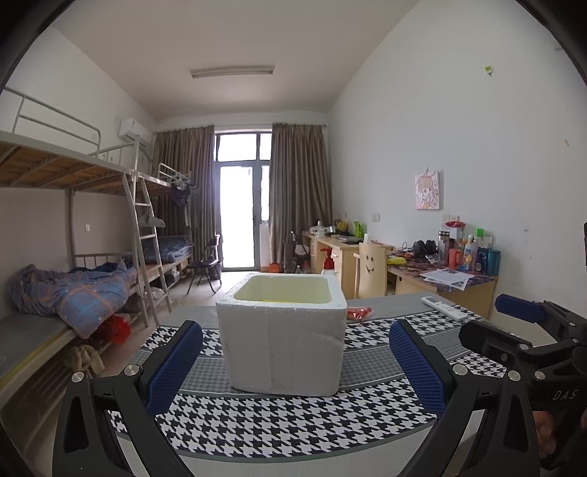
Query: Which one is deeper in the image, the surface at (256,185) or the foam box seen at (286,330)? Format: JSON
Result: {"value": "surface at (256,185)"}
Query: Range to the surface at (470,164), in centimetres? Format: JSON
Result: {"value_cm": 106}
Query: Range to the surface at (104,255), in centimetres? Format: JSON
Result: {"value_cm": 169}
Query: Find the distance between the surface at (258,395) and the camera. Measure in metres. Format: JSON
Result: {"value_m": 0.31}
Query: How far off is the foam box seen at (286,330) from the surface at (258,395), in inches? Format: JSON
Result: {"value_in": 5}
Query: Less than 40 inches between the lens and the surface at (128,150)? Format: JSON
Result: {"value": false}
